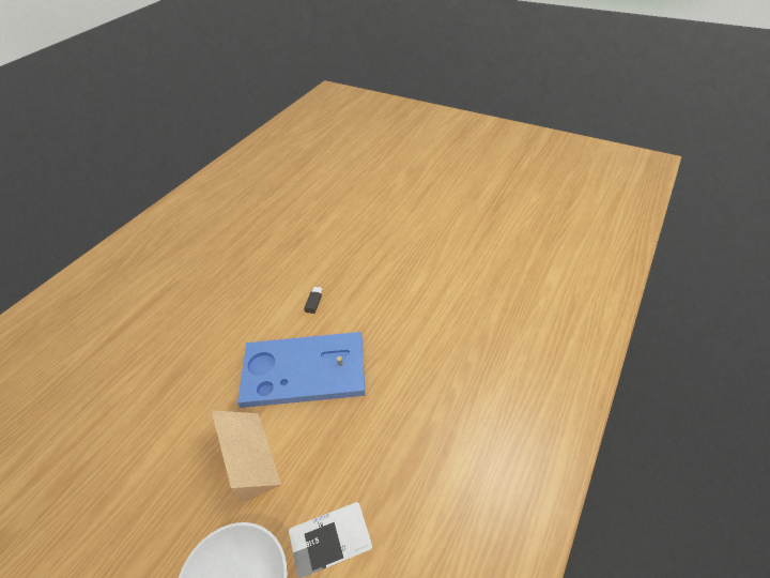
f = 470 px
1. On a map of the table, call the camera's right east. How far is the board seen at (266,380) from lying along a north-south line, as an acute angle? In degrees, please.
89 deg
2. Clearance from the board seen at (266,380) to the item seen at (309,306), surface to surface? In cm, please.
5.5 centimeters
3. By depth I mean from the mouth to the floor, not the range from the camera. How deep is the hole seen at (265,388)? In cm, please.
1.0 centimeters
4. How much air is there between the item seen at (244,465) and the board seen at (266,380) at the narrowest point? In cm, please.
1.1 centimeters
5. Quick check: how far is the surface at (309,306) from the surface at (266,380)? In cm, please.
14.3 centimeters
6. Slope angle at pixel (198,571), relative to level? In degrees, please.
49 deg
